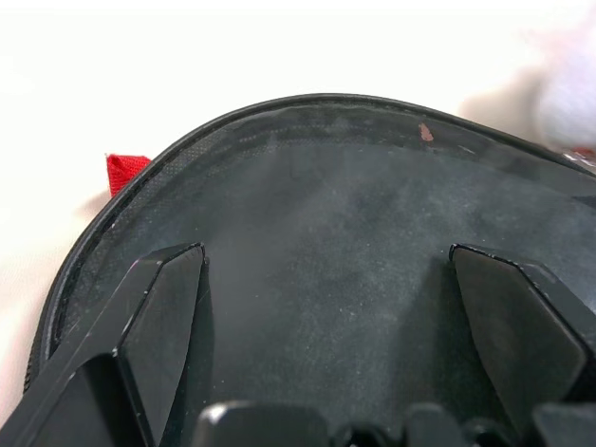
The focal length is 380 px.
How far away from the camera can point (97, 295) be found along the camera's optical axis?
3.49 inches

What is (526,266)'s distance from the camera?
7.5 cm

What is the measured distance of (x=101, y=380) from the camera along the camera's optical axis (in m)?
0.056

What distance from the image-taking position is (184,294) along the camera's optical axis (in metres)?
0.086

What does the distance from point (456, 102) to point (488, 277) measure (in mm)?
126

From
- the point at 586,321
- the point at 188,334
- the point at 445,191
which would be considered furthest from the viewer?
the point at 445,191

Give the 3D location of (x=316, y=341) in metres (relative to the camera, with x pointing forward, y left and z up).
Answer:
(0.094, -0.005, -0.030)

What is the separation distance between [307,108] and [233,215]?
0.181 ft

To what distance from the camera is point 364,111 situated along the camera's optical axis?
14.5cm

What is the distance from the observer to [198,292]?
0.338 feet

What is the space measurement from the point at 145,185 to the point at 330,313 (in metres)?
0.065

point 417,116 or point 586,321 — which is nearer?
point 586,321

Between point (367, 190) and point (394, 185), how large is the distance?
1.0 centimetres

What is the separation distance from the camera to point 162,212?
111 millimetres

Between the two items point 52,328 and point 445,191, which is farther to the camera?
point 445,191

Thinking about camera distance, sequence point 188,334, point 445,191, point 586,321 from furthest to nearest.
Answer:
1. point 445,191
2. point 188,334
3. point 586,321

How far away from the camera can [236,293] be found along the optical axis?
0.103 metres

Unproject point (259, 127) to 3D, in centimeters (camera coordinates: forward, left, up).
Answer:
(13.6, 1.4, 3.5)

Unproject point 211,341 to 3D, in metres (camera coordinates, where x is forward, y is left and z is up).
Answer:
(0.094, 0.022, -0.030)

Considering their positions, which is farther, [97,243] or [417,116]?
[417,116]

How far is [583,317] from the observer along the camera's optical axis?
6.3 cm

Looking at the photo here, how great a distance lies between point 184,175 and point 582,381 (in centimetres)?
10.8

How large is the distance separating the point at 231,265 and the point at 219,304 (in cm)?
1.2
